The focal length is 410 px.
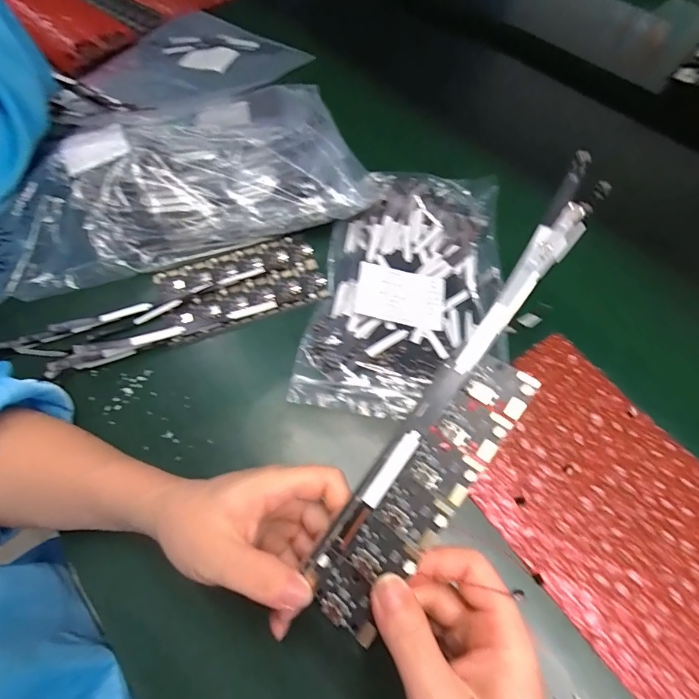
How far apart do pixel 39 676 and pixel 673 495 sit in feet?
1.210

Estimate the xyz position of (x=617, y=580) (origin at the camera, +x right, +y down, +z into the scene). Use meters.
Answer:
(0.155, 0.134, 0.236)

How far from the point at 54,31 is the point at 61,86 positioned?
0.077m

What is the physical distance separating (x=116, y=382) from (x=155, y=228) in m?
0.133

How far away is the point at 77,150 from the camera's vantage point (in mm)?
344

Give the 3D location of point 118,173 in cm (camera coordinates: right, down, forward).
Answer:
(-18.6, -14.1, 32.8)

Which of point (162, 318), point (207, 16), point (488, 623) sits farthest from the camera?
point (207, 16)

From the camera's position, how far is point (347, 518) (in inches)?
7.18

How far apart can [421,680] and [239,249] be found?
1.059 ft

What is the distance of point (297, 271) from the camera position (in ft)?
1.153

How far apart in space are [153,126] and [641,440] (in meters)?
0.461

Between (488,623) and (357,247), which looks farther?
(357,247)

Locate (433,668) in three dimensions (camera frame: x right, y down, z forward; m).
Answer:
(0.029, 0.111, 0.142)

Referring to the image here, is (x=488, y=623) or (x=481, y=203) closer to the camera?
(x=488, y=623)

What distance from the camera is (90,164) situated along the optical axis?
33.0 cm

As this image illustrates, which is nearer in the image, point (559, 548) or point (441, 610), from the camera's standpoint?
point (441, 610)

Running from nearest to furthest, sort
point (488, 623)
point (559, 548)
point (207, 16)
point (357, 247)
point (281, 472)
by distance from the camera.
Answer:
point (488, 623), point (281, 472), point (559, 548), point (357, 247), point (207, 16)

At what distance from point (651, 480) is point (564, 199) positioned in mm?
197

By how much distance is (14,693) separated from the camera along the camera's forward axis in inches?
7.30

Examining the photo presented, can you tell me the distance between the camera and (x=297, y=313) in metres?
0.331

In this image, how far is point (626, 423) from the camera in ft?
0.934

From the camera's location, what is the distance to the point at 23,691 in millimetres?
189

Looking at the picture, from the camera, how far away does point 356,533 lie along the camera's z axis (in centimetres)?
17.8
